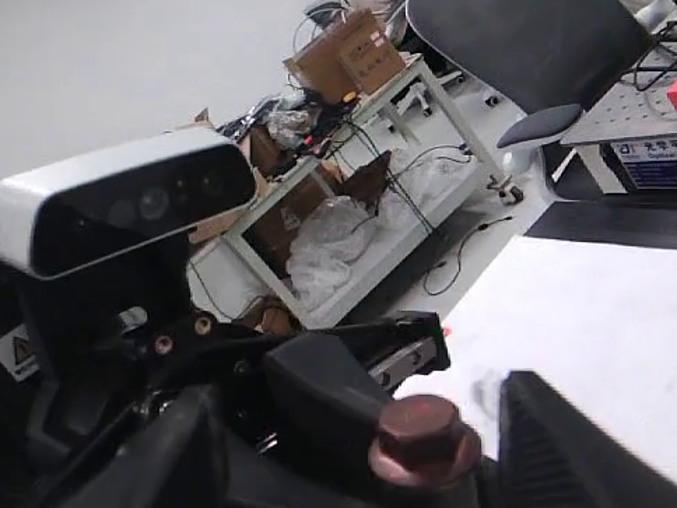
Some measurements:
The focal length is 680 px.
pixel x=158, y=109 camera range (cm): 334
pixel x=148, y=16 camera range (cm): 327
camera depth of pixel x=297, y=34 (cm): 346
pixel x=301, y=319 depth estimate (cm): 243
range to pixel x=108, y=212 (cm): 21
